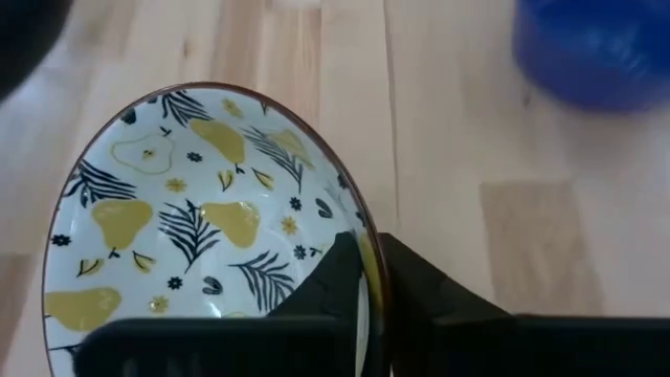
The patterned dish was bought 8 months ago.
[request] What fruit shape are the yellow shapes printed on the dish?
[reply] Pear-shaped
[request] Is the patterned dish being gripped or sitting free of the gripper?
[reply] Gripped at its rim
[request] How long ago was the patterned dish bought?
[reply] 8 months ago
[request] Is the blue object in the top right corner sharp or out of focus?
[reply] The blue object looks blurry and out of focus.
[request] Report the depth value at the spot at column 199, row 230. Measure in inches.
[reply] About 5.6 inches.
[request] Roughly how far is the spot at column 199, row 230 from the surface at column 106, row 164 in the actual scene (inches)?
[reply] Looks like 1.7 inches.
